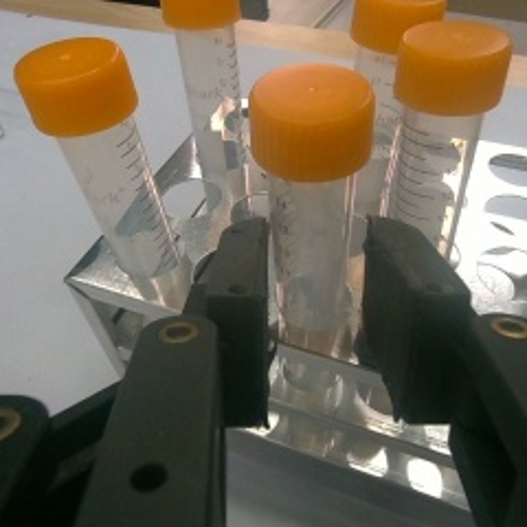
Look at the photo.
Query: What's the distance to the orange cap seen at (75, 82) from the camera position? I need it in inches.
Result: 3.4
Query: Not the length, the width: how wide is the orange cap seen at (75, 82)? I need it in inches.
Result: 0.8
